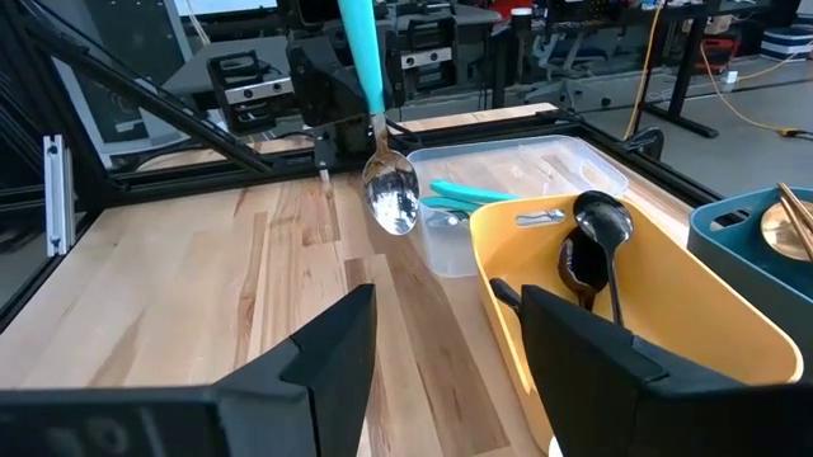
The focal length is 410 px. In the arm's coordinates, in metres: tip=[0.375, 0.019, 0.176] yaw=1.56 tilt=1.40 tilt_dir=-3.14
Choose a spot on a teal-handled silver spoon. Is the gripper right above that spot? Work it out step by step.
Teal-handled silver spoon: at (390, 197)
Where the gripper would land: below the image
Error right in the image ≈ -0.030 m
Error up in the image ≈ 0.152 m
Image right, in the arm's axes = (cos(yaw), sin(yaw)) = (cos(1.56), sin(1.56)) = (0.011, 1.000)
Image up, in the arm's axes = (-sin(yaw), cos(yaw)) = (-1.000, 0.011)
Move = error right · image right + error up · image up = -0.030 · (0.011, 1.000) + 0.152 · (-1.000, 0.011) = (-0.152, -0.028) m
New position = tip + move = (0.375, 0.019) + (-0.152, -0.028) = (0.223, -0.009) m
Length of the move = √((-0.152)² + (-0.028)²) = 0.155 m
Lined up (within 0.02 m)? 0.155 ≥ 0.02, so no
